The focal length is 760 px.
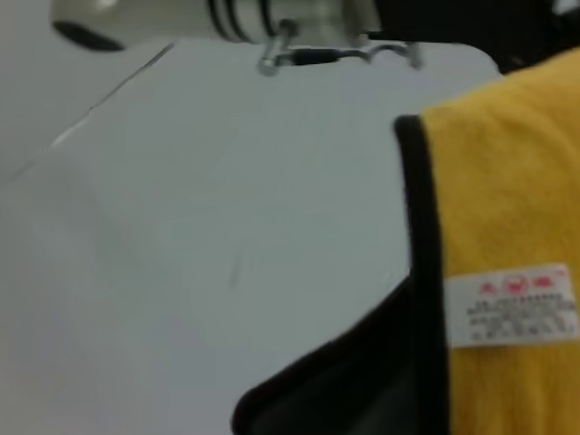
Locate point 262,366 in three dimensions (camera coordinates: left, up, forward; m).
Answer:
(0.031, -0.168, 0.850)

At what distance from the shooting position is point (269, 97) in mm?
832

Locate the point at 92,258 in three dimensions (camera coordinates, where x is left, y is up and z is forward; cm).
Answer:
(19.4, -4.0, 74.3)

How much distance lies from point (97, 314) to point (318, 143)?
12.24 inches

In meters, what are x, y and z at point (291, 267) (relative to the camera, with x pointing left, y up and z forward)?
(-0.002, -0.056, 0.860)

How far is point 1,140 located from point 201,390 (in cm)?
33.0

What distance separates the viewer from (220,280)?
0.816m

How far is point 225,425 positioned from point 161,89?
36.9cm

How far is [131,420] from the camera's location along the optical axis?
774 millimetres

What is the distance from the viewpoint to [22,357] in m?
0.714

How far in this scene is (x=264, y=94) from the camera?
0.829 meters

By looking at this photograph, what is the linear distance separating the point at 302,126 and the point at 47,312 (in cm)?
34.0

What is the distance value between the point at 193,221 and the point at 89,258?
11.5cm

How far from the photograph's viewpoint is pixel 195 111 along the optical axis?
789mm

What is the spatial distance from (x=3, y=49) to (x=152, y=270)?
253 millimetres

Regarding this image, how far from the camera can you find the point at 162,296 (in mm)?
783

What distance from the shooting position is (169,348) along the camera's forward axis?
79.1 cm

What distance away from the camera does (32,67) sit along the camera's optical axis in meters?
0.703
